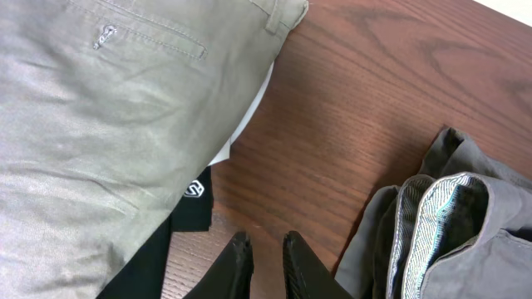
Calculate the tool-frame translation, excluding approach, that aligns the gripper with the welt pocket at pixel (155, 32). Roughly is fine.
Shift 9 centimeters left and 6 centimeters up.

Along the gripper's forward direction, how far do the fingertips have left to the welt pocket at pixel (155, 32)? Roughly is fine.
Around 16 centimeters forward.

